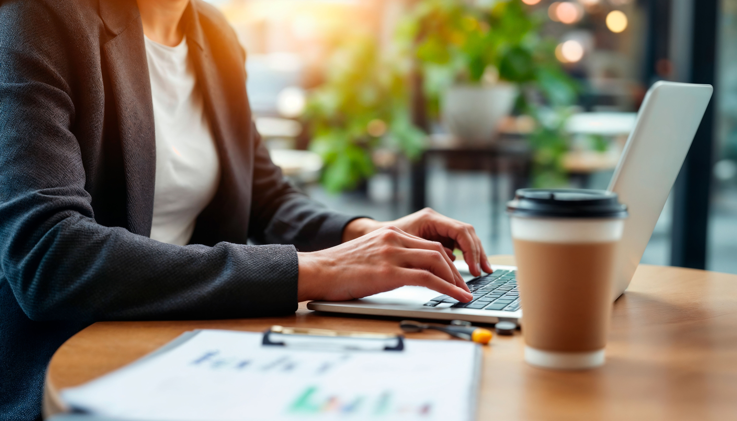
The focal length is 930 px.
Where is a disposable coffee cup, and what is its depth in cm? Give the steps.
Location: (566, 273)
Opposite edges: (564, 368), (566, 189)
Size in the image = sqrt((566 - 564)^2 + (368 - 189)^2) = 179 px
True size ≈ 13.2 cm
Depth = focal length * true size / size in the image = 930 * 13.2 / 179 = 68.6 cm
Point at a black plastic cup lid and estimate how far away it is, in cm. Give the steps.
Location: (566, 203)
Opposite edges: (507, 203), (626, 206)
Size in the image = sqrt((626 - 507)^2 + (206 - 203)^2) = 119 px
True size ≈ 8.6 cm
Depth = focal length * true size / size in the image = 930 * 8.6 / 119 = 67.2 cm
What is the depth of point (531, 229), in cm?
67.4
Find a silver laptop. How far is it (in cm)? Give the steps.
Location: (631, 188)
Opposite edges: (310, 309), (711, 93)
Size in the image = sqrt((711 - 310)^2 + (309 - 93)^2) = 455 px
True size ≈ 41.4 cm
Depth = focal length * true size / size in the image = 930 * 41.4 / 455 = 84.6 cm
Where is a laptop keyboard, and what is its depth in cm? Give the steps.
Location: (488, 293)
Opposite edges: (424, 304), (517, 288)
Size in the image = sqrt((517 - 424)^2 + (304 - 288)^2) = 94 px
True size ≈ 9.2 cm
Depth = focal length * true size / size in the image = 930 * 9.2 / 94 = 91.0 cm
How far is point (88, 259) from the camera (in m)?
0.82
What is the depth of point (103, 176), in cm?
101.5
